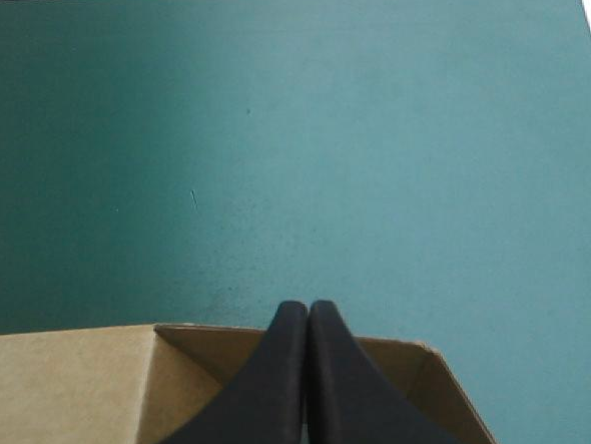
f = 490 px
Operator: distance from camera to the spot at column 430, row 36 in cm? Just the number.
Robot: 46.1
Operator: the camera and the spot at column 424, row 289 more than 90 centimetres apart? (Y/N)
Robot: N
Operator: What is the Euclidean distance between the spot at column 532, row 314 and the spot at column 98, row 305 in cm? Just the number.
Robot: 32.8
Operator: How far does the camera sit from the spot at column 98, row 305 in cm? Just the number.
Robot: 39.2
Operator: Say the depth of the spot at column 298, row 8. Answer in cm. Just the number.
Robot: 48.3
